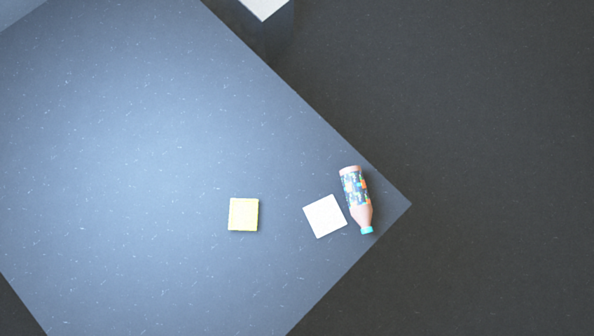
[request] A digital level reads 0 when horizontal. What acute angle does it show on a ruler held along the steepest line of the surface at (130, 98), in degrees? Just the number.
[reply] 0
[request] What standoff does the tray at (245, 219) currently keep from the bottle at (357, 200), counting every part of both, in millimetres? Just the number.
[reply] 242
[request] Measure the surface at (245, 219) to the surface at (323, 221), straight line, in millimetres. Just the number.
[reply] 220
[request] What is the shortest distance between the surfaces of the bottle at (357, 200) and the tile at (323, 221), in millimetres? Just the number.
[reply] 24
